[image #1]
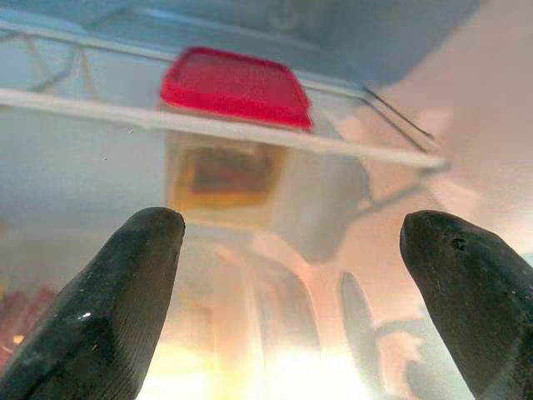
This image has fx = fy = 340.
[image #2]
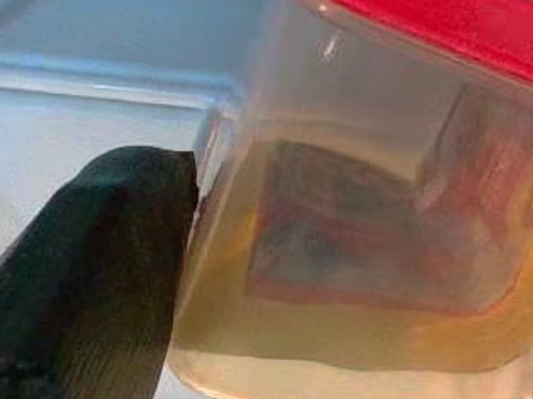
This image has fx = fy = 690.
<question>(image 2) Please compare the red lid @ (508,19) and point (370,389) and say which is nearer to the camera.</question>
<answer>The red lid @ (508,19)</answer>
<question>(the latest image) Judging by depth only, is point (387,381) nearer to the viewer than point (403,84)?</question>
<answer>No</answer>
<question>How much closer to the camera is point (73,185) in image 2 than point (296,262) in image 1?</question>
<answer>171 mm</answer>
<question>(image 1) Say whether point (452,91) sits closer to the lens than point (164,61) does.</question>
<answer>Yes</answer>
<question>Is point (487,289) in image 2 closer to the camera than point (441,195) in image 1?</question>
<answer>Yes</answer>
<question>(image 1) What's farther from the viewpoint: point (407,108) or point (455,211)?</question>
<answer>Point (407,108)</answer>
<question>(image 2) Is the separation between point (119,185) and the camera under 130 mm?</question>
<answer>Yes</answer>
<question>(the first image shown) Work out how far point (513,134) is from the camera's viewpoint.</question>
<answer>About 109 mm</answer>
